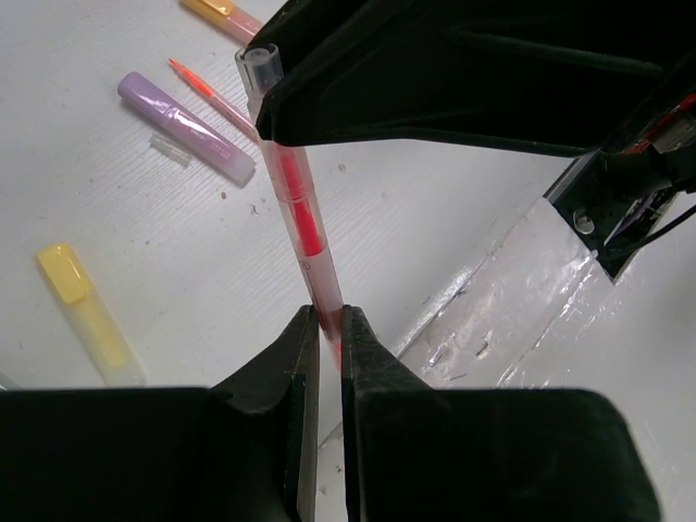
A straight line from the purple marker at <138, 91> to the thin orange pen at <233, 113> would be 7.3 centimeters long.
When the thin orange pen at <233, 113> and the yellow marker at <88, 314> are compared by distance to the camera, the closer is the yellow marker.
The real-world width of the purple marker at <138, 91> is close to 2.4 centimeters.
